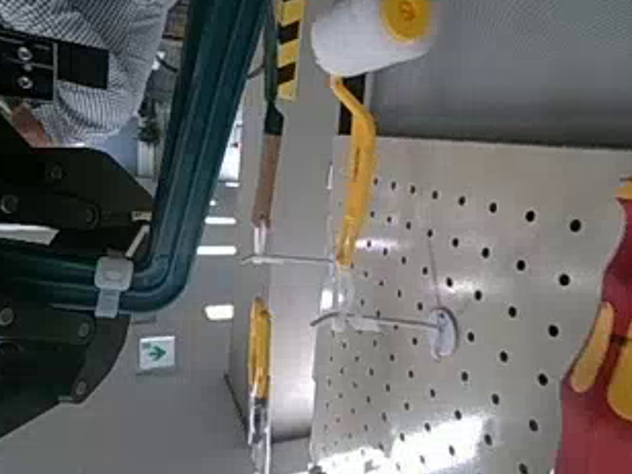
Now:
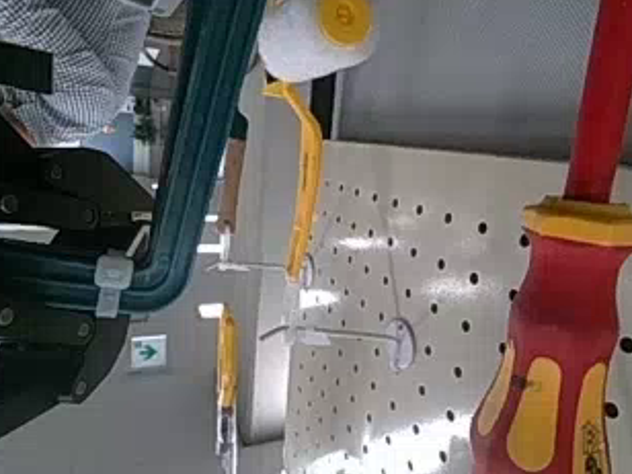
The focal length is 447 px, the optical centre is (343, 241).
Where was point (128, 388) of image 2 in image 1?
[134, 389]
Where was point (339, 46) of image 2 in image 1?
[401, 40]
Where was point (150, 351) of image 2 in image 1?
[159, 352]
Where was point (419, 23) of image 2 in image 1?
[455, 21]
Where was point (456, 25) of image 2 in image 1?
[495, 22]
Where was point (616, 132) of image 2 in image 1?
out of view
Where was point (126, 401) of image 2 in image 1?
[135, 401]
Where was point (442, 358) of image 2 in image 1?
[486, 343]
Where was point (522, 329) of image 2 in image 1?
[622, 291]
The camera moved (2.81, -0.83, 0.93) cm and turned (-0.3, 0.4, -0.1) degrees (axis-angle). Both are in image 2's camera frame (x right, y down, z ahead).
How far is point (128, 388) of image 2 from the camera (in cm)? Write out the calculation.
In image 1: (134, 389)
Lens distortion: small
With the camera's turn undone = (134, 389) rotated by (0.3, -0.4, 0.1) degrees = (130, 387)
Shift in x = 130 - 128 = 2 px, too small to triangulate
Estimated depth ≈ 259.7 cm
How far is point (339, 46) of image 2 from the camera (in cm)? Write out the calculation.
In image 1: (401, 40)
Lens distortion: small
With the camera's turn undone = (401, 40) rotated by (0.3, -0.4, 0.1) degrees = (398, 37)
Shift in x = 398 - 339 = 59 px
Pixels from centre = 398 - 343 = 55 px
Depth = (focal length * move right - pixels from centre * move ahead) / shift = (447 * 2.81 - 55 * 0.93) / 59 = (1256.07 - 51.15) / 59 = 1204.92 / 59 = 20.4 cm
